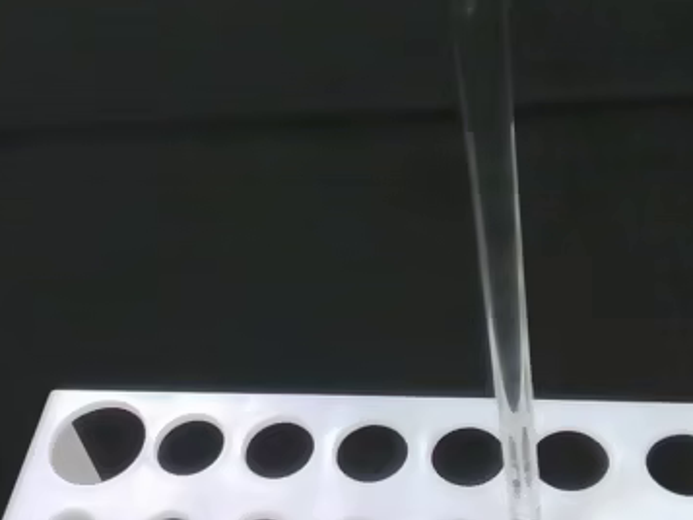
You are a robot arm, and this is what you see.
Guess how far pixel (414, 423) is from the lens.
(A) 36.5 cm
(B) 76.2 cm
(A) 36.5 cm
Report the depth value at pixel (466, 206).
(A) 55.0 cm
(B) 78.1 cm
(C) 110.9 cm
(A) 55.0 cm
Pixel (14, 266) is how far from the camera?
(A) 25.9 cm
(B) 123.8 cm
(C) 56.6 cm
(C) 56.6 cm
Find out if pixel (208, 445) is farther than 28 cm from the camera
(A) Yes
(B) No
(A) Yes
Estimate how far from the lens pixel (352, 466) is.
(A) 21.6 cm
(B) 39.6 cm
(B) 39.6 cm
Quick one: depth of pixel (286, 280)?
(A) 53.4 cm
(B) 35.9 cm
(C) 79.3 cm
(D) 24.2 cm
(A) 53.4 cm
